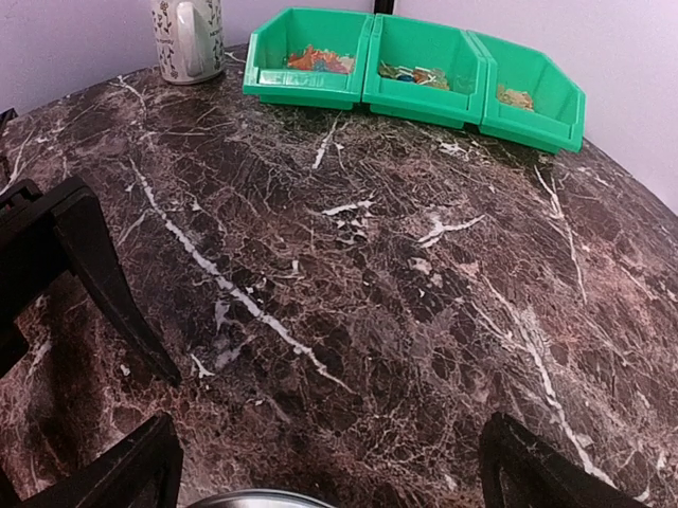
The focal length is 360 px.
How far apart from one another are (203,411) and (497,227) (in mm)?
242

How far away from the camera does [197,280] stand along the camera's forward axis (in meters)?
0.217

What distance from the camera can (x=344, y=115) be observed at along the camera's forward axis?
1.176 feet

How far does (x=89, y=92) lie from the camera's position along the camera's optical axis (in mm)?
405

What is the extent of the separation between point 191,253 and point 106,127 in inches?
9.35

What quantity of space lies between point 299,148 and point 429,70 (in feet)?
0.841

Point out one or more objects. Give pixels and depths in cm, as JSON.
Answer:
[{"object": "green bins", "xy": [308, 94], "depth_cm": 33.4}]

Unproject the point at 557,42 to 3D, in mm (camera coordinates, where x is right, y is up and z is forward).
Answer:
(331, 306, 391)

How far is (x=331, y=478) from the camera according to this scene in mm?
149

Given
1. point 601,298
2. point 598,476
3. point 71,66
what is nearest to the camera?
point 598,476

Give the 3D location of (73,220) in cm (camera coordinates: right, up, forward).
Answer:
(-9.3, 1.2, 10.9)

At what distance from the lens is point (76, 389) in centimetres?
16.1

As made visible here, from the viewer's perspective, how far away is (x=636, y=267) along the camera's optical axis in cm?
24.8

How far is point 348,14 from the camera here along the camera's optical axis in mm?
399

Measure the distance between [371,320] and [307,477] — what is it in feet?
0.313

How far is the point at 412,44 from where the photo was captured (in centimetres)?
41.8

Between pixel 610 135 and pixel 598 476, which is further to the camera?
pixel 610 135

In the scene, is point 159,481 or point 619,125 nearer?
point 159,481
